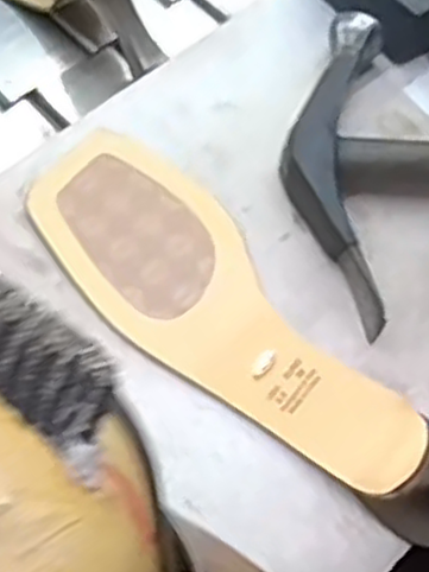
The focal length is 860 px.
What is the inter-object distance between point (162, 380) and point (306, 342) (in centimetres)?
6.5

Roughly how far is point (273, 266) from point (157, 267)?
0.054 meters

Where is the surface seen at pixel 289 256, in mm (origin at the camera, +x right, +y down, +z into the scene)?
(34, -13, 405)

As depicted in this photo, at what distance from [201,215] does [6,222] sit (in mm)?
92

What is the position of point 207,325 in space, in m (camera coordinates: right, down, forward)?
(-0.003, 0.018, 0.379)

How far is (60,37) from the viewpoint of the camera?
54.1 cm

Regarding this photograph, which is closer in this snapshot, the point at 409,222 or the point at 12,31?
the point at 409,222

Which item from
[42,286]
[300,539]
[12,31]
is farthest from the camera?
[12,31]

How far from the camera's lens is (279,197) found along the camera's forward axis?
420 millimetres

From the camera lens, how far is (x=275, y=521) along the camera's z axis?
0.344 metres

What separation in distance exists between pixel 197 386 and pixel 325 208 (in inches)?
3.96

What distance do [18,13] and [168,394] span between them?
299 millimetres

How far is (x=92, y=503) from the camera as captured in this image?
0.154 meters

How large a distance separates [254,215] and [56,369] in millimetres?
271

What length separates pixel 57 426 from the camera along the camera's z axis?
0.497 feet

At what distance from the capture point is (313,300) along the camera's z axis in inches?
15.44

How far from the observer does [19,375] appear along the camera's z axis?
15.0 cm

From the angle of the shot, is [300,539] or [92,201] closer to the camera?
[300,539]

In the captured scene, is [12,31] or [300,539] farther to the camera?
[12,31]

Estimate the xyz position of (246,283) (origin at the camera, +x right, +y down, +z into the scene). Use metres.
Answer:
(0.014, -0.001, 0.390)

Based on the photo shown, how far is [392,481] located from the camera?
0.340 metres

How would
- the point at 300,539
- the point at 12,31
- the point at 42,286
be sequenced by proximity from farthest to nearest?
1. the point at 12,31
2. the point at 42,286
3. the point at 300,539

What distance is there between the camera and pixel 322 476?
0.350 meters
